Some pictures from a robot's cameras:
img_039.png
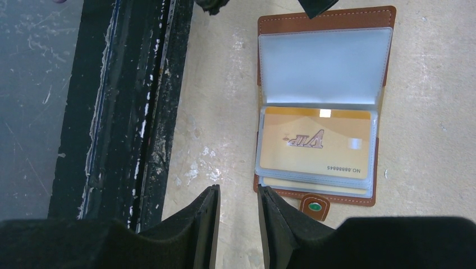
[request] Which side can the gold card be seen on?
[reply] Right.
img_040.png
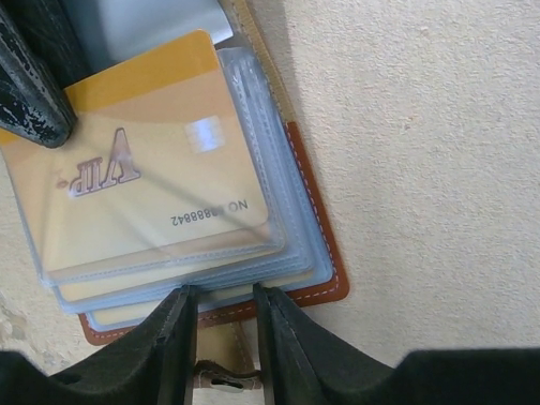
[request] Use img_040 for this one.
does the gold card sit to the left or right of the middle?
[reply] Left.
